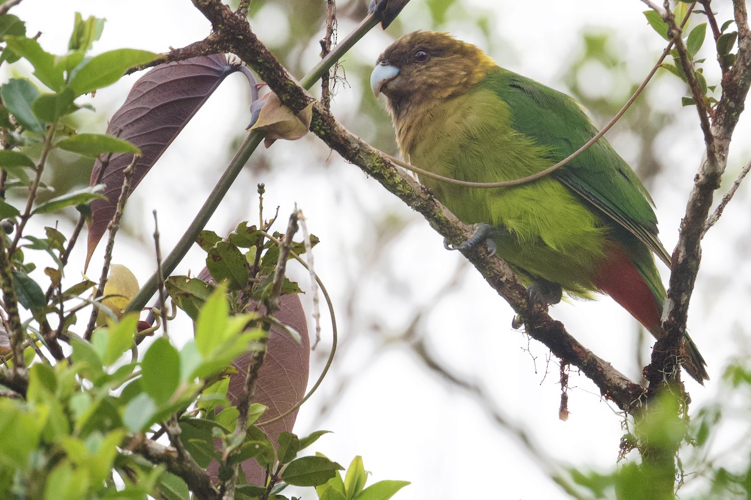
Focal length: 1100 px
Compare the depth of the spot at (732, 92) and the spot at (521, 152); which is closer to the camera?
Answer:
The spot at (732, 92) is the nearer one.
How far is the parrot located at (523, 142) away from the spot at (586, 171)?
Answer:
Just about 3.6cm.
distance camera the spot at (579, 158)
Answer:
Roughly 55.1cm.
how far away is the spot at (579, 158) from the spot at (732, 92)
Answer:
roughly 16.1cm
